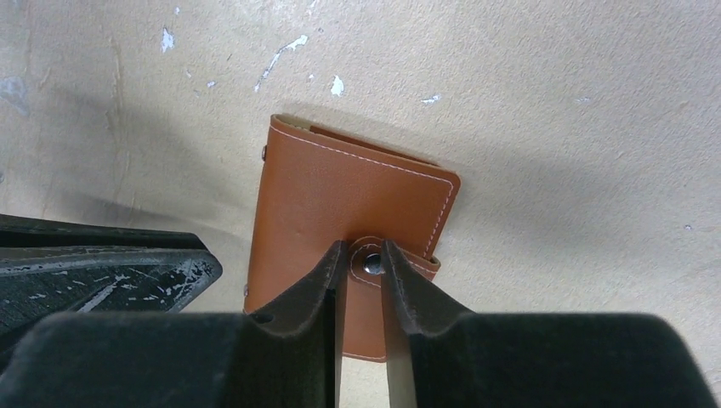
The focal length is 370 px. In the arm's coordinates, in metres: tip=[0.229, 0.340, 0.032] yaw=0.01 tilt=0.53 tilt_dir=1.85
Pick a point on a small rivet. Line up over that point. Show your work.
Small rivet: pixel (371, 263)
Going straight down, the gripper lands at: (365, 241)
Gap right in the image ≈ 0.003 m
Gap up in the image ≈ -0.010 m
Image right, in the arm's axes = (cos(yaw), sin(yaw)) = (cos(0.01), sin(0.01)) = (1.000, 0.010)
Image up, in the arm's axes = (-sin(yaw), cos(yaw)) = (-0.010, 1.000)
Move = gap right × image right + gap up × image up = 0.003 × (1.000, 0.010) + (-0.010) × (-0.010, 1.000) = (0.003, -0.010) m
Goal = tip + move = (0.229, 0.340) + (0.003, -0.010) = (0.232, 0.330) m
Distance to move = √(0.003² + (-0.010)²) = 0.010 m
Lined up to begin with (within 0.02 m)? 0.010 < 0.02, so yes
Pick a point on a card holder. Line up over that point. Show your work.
Card holder: pixel (346, 190)
Going straight down, the gripper lands at: (365, 241)
Gap right in the image ≈ -0.009 m
Gap up in the image ≈ 0.021 m
Image right, in the arm's axes = (cos(yaw), sin(yaw)) = (cos(0.01), sin(0.01)) = (1.000, 0.010)
Image up, in the arm's axes = (-sin(yaw), cos(yaw)) = (-0.010, 1.000)
Move = gap right × image right + gap up × image up = -0.009 × (1.000, 0.010) + 0.021 × (-0.010, 1.000) = (-0.009, 0.021) m
Goal = tip + move = (0.229, 0.340) + (-0.009, 0.021) = (0.220, 0.361) m
Distance to move = √((-0.009)² + 0.021²) = 0.023 m
Lined up to begin with (within 0.02 m)? 0.023 ≥ 0.02, so no
